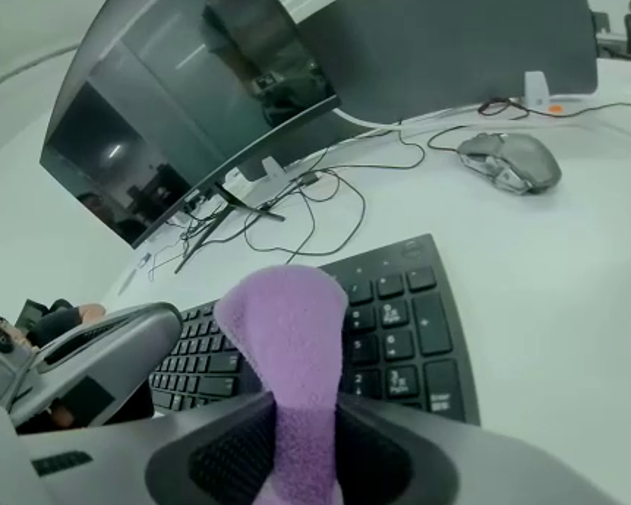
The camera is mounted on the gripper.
- Report the depth value at point (453,303). Report lengths in meters. Roughly is fine. Reply in plain English.
- That's 0.11 metres.
- Between point (393,242) and point (176,198), what's the distance in meters? Roughly is fine. Reply in plain English.
- That's roughly 0.42 metres.
- Give the pixel coordinates of the purple fleecy cloth.
- (287,335)
